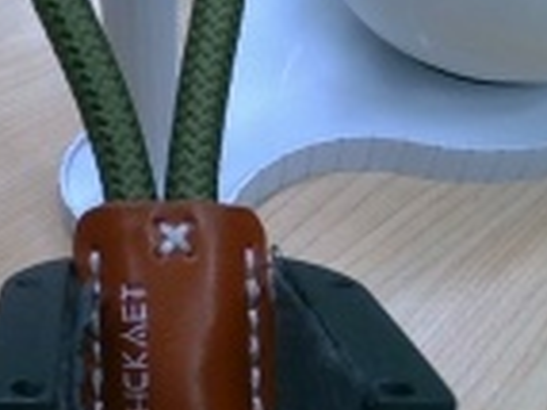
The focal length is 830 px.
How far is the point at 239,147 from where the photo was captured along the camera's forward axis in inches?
11.00

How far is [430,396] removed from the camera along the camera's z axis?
0.077 metres

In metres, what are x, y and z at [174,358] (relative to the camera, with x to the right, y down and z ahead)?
(-0.011, 0.016, 0.088)

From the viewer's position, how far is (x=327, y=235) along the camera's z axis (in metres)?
0.277

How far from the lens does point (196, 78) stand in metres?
0.099

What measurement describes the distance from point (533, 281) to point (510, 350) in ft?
0.090

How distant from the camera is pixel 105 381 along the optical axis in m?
0.088

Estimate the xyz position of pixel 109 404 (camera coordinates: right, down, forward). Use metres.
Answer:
(-0.018, 0.022, 0.087)

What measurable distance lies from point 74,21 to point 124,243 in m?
0.028

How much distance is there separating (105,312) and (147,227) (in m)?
0.010

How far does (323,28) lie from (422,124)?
0.056 m

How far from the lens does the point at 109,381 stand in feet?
0.288

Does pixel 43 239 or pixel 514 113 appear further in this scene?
pixel 514 113

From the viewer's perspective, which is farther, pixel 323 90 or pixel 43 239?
pixel 323 90

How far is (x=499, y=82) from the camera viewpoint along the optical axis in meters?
0.311

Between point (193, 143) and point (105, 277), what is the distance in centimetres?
1.9

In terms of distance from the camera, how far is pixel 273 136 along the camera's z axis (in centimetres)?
28.5

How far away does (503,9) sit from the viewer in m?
0.256

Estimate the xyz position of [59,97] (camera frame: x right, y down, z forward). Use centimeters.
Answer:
(-8.0, -4.0, 30.5)

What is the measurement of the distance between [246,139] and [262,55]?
0.043m
